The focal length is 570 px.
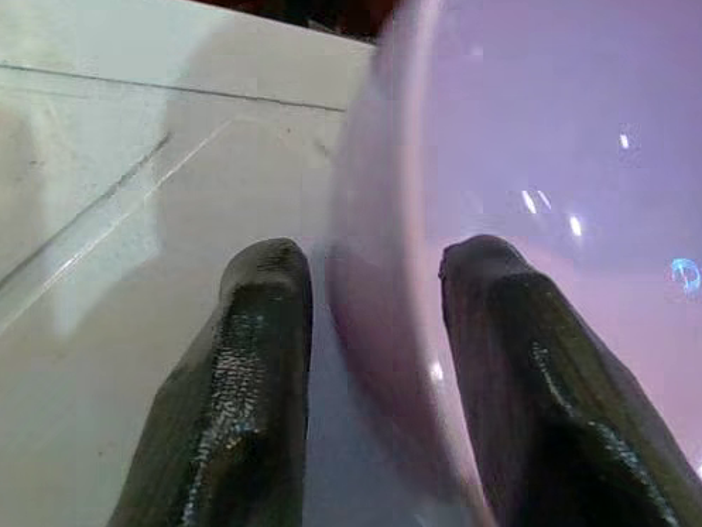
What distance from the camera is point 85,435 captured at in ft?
0.297

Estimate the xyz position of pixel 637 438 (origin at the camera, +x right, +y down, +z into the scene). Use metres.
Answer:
(0.030, 0.019, 0.061)

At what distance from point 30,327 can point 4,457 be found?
0.020m

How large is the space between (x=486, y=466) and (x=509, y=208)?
0.307 ft

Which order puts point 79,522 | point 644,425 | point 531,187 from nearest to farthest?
point 644,425, point 79,522, point 531,187

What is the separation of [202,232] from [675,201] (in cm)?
13.1

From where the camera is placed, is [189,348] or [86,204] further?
[86,204]

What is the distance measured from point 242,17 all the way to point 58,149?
61 mm

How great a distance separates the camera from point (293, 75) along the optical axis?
0.145 metres

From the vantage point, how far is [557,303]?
7.2 cm

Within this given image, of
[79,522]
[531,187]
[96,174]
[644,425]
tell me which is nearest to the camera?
[644,425]

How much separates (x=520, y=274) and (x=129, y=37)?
0.319ft

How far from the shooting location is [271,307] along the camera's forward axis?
7.9cm

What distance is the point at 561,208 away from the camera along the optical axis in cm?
15.8

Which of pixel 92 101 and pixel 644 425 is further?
pixel 92 101

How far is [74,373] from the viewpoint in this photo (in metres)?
0.093

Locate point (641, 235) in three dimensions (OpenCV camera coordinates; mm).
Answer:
(83, -8, 164)

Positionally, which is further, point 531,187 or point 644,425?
point 531,187

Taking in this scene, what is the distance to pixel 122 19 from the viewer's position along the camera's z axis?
0.122 metres

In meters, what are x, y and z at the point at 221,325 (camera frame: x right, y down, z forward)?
(-0.018, 0.008, 0.077)

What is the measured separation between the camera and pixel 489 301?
7.5cm

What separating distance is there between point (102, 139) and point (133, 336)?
4.0 centimetres

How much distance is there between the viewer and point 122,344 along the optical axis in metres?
0.099
